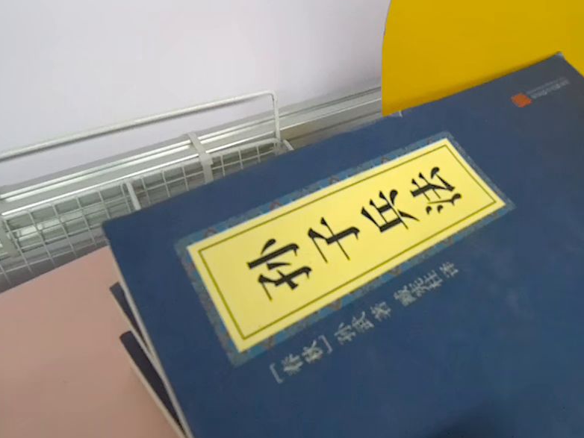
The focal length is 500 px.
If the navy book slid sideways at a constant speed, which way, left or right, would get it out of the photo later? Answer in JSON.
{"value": "left"}
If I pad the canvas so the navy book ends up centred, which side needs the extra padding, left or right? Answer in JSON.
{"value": "right"}
